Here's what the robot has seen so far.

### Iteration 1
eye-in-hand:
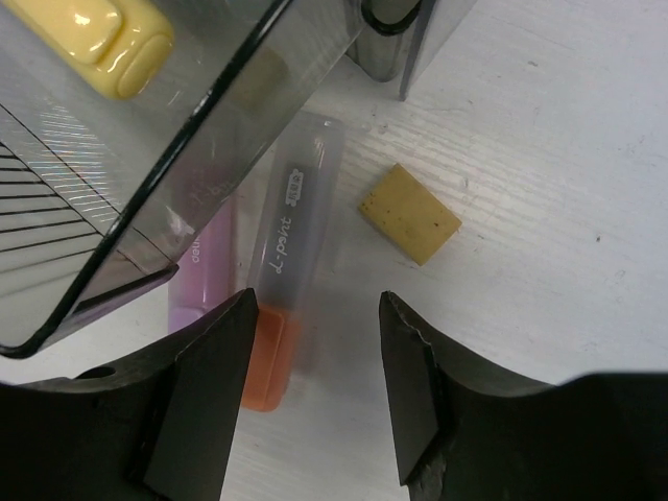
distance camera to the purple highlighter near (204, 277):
15.7 cm

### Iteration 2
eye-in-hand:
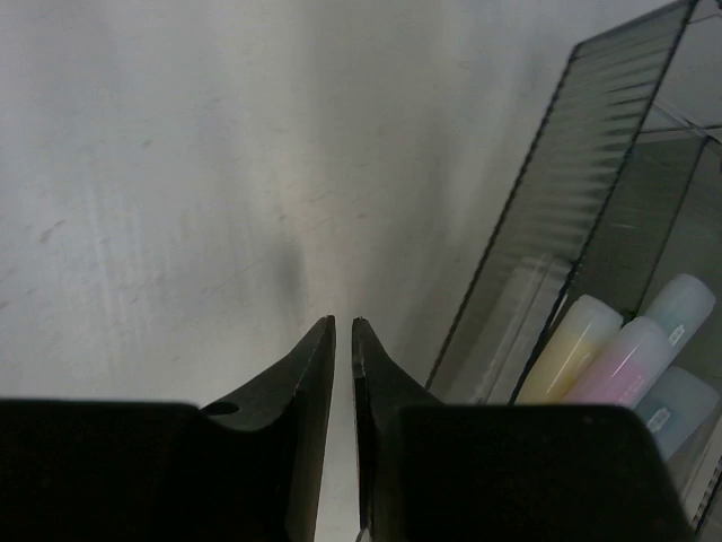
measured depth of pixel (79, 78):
17.2 cm
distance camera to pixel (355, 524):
25.2 cm
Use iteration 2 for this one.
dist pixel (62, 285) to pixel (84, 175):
4.7 cm
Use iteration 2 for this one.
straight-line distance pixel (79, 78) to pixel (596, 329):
23.1 cm
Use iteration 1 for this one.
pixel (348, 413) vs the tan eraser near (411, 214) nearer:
The tan eraser near (411, 214)
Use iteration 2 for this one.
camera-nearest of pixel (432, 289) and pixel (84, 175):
Pixel (84, 175)
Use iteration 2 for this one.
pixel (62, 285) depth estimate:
18.5 cm
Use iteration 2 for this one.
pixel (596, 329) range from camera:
18.1 cm
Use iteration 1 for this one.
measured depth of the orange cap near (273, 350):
15.4 cm
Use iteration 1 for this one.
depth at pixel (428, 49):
14.0 cm
